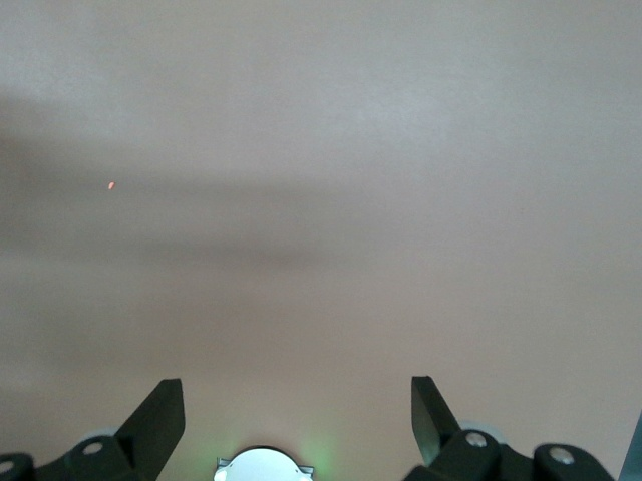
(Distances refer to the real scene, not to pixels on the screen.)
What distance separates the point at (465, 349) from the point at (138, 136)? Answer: 64.0 cm.
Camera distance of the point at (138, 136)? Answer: 59.1 cm.
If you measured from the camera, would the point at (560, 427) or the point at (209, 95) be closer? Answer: The point at (209, 95).
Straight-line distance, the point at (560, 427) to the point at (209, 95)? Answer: 83.5 cm.
